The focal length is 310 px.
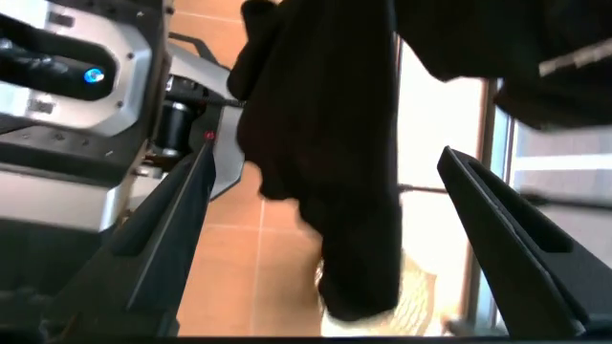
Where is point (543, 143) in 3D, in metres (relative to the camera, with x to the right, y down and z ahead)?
(0.986, -0.121, 1.248)

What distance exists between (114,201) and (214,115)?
639 millimetres

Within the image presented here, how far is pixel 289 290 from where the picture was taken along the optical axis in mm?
1290

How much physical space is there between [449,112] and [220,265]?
45.55 inches

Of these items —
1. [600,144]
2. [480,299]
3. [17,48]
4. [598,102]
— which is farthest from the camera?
[480,299]

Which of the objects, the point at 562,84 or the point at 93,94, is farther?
the point at 562,84

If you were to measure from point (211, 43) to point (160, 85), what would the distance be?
799 mm

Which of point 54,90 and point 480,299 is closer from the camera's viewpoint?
point 54,90

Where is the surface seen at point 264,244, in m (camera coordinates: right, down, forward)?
(-0.162, 0.294, 1.276)

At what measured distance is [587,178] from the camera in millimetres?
1086

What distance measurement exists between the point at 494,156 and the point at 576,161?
26.2cm

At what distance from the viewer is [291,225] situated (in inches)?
50.60

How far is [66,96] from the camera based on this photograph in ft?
1.19

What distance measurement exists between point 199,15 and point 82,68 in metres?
0.90

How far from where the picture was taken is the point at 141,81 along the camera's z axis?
0.38m

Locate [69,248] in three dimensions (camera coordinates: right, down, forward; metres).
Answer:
(-0.269, 0.087, 0.350)

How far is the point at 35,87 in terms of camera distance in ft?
1.17

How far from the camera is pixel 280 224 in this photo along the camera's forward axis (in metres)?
1.28

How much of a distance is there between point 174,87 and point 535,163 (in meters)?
1.42

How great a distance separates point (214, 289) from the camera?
49.39 inches

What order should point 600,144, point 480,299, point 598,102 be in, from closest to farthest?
1. point 598,102
2. point 600,144
3. point 480,299

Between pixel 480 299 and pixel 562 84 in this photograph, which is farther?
pixel 480 299

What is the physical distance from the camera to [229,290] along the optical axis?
1.26 meters
